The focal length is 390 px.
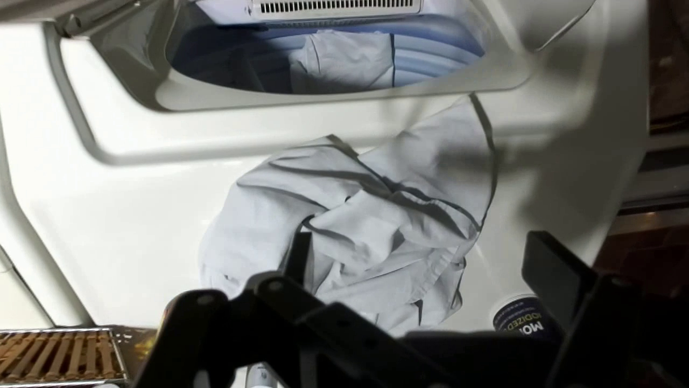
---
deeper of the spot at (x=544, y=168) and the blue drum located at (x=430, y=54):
the blue drum located at (x=430, y=54)
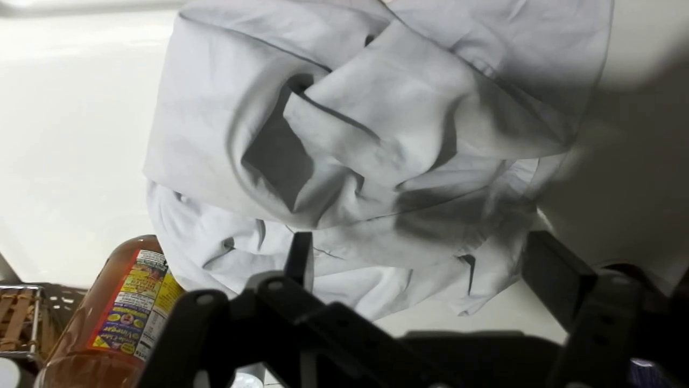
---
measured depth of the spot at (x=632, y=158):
341 mm
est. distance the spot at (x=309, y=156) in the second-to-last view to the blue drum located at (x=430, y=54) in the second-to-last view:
558 mm
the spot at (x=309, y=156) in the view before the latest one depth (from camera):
391 mm
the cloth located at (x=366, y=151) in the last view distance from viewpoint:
234 mm
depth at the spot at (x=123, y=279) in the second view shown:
312 mm
